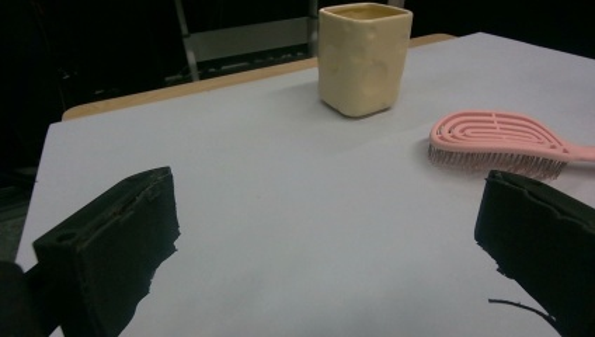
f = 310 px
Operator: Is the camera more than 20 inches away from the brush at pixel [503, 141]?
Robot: no
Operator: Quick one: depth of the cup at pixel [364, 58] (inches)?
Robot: roughly 12.5 inches
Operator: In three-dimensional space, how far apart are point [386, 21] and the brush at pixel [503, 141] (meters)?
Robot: roughly 0.159 meters
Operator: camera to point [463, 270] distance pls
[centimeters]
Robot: roughly 20.3 centimeters
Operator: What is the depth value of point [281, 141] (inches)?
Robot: roughly 13.1 inches
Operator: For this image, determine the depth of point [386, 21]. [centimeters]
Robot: roughly 30.6 centimeters
